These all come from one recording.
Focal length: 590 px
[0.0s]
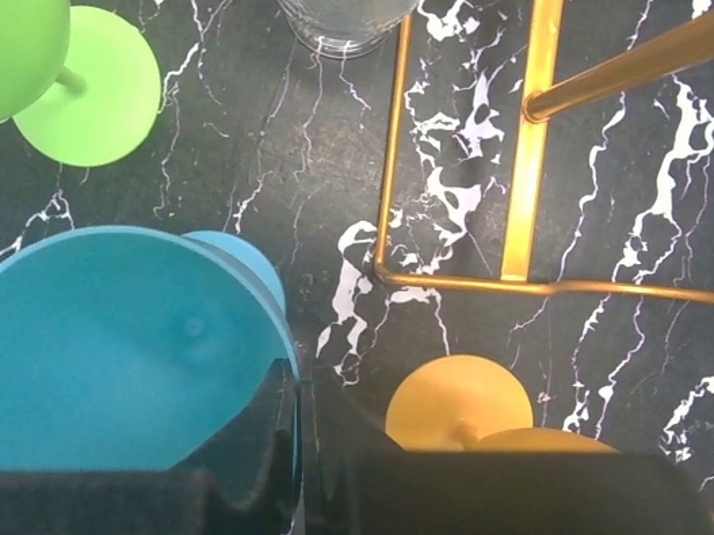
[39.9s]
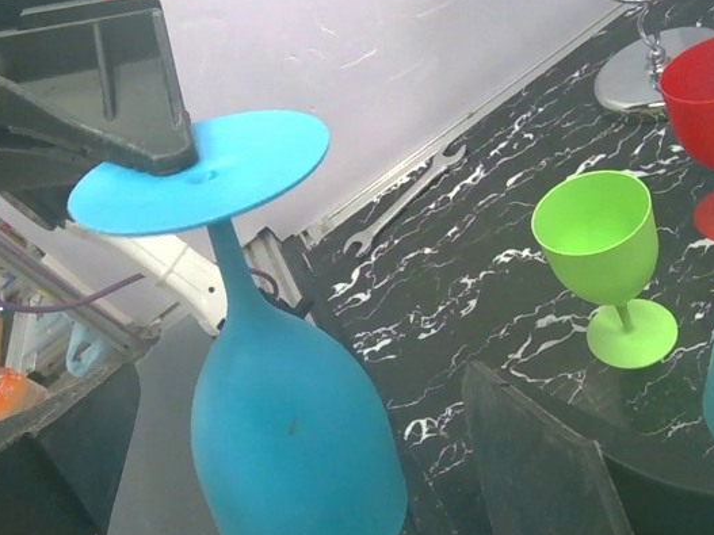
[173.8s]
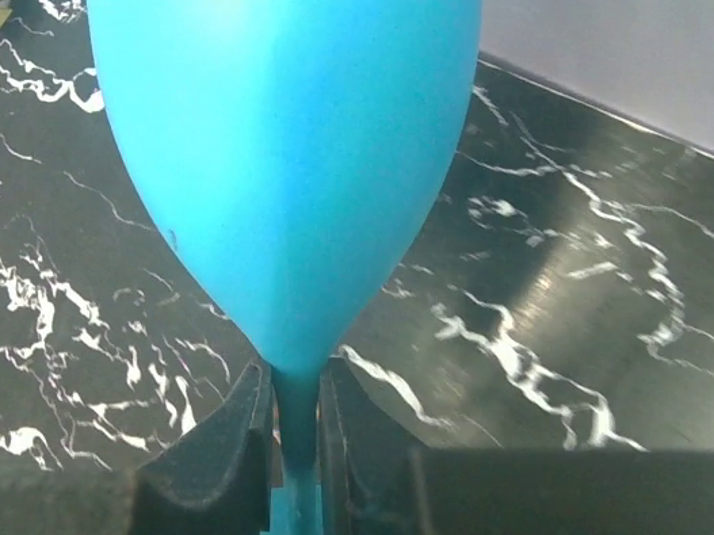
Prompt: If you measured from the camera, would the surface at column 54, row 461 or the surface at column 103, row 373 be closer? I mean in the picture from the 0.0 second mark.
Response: the surface at column 54, row 461

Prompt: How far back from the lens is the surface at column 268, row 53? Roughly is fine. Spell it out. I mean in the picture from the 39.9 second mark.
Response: eighty-two centimetres

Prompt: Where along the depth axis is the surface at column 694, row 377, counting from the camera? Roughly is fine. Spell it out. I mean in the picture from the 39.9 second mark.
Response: fifty centimetres

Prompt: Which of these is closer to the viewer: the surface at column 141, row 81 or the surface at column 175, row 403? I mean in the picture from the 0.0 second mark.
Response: the surface at column 175, row 403

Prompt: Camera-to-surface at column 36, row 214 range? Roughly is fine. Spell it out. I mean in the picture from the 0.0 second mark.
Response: twenty-eight centimetres

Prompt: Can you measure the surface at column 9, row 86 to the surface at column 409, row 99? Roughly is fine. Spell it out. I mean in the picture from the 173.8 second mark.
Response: thirty-nine centimetres

